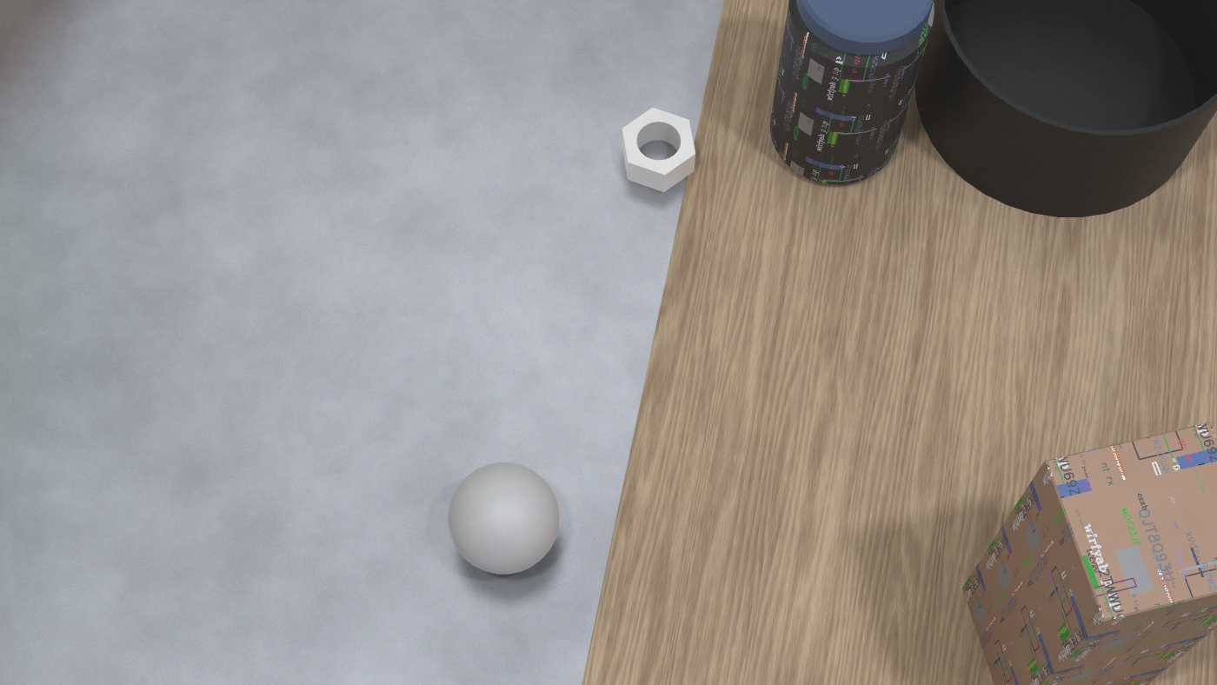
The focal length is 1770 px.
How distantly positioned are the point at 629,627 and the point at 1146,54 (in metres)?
0.459

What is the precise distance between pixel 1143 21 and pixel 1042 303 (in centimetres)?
19.9

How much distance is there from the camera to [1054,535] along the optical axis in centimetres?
74.8

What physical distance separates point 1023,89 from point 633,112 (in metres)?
0.228

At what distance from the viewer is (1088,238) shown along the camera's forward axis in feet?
3.269

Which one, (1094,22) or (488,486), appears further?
(1094,22)

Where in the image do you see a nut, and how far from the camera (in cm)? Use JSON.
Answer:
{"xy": [662, 131], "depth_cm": 101.3}

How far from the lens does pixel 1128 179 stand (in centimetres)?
96.5

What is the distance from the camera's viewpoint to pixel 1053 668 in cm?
79.0

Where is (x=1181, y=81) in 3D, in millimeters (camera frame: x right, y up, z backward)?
(335, 152, -1033)

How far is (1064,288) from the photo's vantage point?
984 mm

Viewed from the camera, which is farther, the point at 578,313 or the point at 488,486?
the point at 578,313

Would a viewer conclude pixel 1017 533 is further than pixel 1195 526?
Yes

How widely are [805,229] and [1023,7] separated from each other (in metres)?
0.200

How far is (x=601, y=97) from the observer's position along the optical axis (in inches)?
40.75

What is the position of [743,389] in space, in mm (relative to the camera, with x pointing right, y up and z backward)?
(73, -25, -960)

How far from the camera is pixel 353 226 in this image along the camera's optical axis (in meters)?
1.001

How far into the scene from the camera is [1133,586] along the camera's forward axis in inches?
28.18
